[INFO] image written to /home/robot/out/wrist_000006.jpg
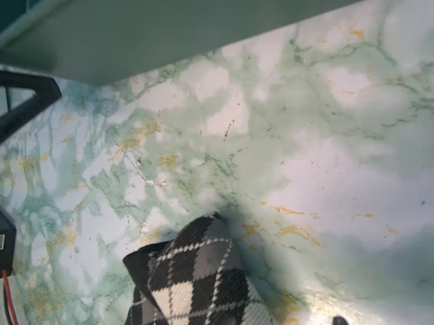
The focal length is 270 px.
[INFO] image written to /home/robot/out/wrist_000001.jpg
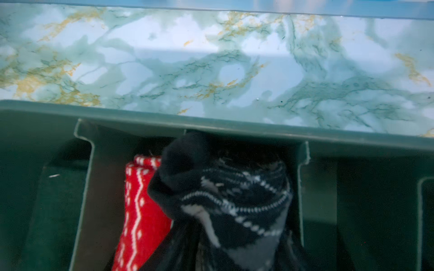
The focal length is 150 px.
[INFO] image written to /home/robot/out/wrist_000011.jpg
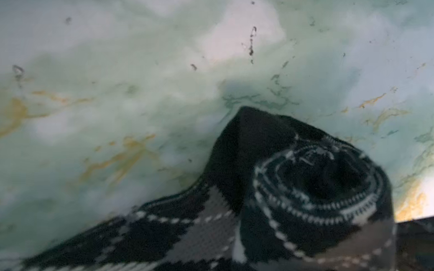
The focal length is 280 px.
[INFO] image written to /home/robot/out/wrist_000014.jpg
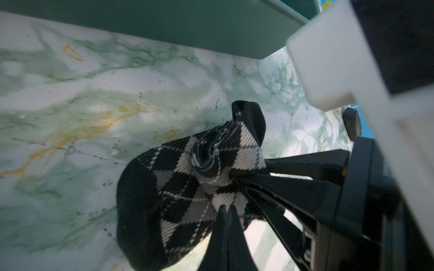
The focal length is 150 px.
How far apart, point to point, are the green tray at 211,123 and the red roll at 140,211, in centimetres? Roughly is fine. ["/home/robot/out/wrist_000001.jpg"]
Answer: Measured in 3D, the distance from the green tray at 211,123 to the red roll at 140,211 is 7 centimetres.
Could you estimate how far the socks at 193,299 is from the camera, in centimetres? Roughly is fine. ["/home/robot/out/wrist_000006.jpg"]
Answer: The range from the camera to the socks at 193,299 is 15 centimetres.
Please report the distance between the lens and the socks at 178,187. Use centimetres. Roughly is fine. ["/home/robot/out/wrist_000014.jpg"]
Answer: The socks at 178,187 sits 11 centimetres from the camera.
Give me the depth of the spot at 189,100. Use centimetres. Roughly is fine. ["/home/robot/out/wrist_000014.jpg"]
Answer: Seen from the camera, the spot at 189,100 lies at a depth of 15 centimetres.
